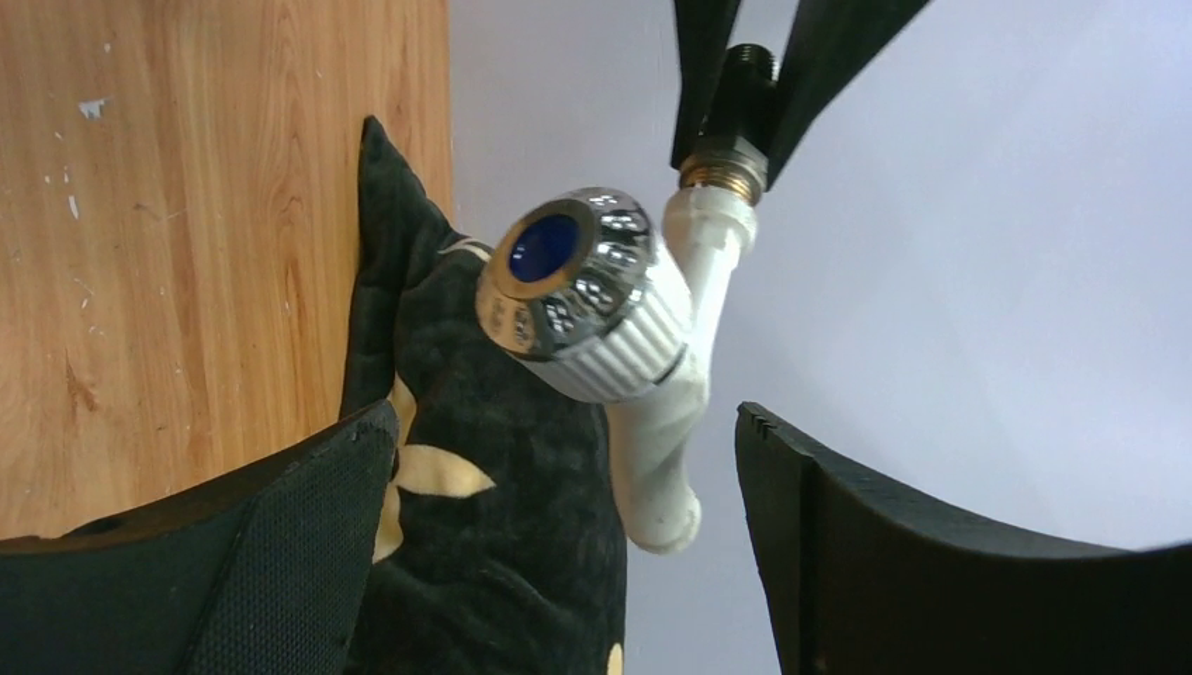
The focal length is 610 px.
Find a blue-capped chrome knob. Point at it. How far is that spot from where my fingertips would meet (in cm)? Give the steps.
Where the fingertips would meet: at (566, 413), depth ~ 14.9 cm
Blue-capped chrome knob: at (581, 294), depth ~ 10.4 cm
Ahead = object depth - fingertip depth = 10.4 - 14.9 = -4.5 cm
Right of the fingertips ~ 0.4 cm
Down from the fingertips ~ -2.6 cm
Distance = sqrt(ahead**2 + right**2 + down**2) = sqrt((-4.5)**2 + 0.4**2 + (-2.6)**2) = 5.2 cm
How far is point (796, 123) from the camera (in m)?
0.171
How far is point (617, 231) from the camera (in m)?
0.108
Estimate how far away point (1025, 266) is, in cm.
68.4
